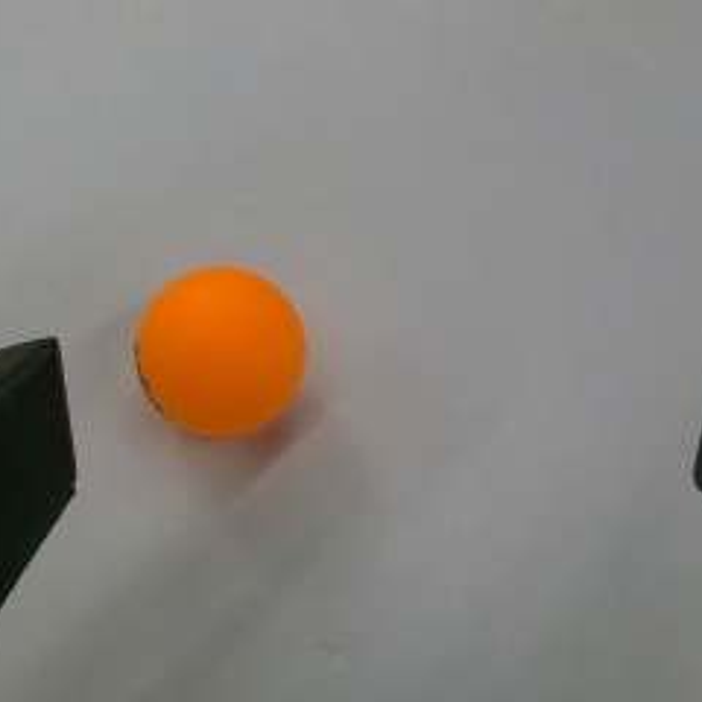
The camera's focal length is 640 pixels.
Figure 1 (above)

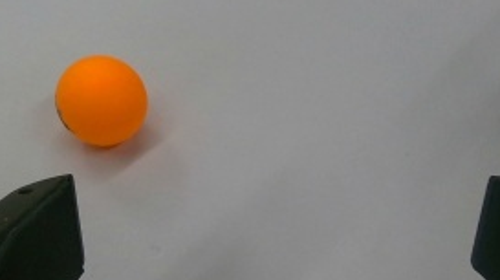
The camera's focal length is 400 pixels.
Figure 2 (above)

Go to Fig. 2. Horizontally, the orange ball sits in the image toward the left.
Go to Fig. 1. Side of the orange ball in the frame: left.
